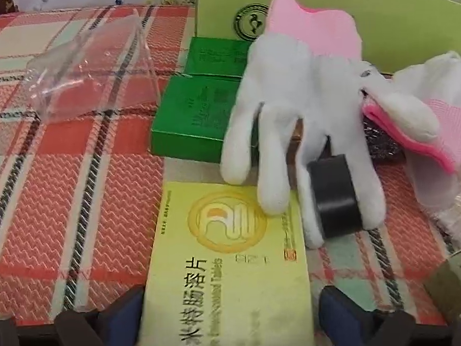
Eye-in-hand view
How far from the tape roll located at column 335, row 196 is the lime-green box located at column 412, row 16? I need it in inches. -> I'd say 8.0 in.
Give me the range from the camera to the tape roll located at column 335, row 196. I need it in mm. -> 175 mm, roughly.
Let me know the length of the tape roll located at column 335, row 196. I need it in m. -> That's around 0.039 m.
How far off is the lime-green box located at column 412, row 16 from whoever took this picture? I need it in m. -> Estimated at 0.267 m.
